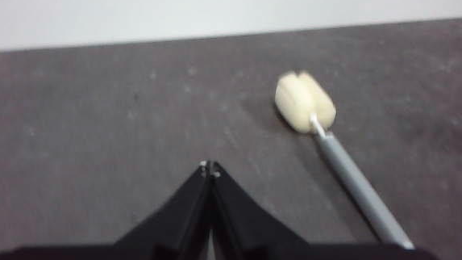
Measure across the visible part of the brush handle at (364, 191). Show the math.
Physical size ≈ 1.7 cm
Endpoints: (355, 199), (371, 187)
Size in the image = √((371 − 355)² + (199 − 187)²) = 20 px
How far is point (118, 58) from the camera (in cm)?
67.1
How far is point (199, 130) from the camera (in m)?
0.44
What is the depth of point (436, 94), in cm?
51.8
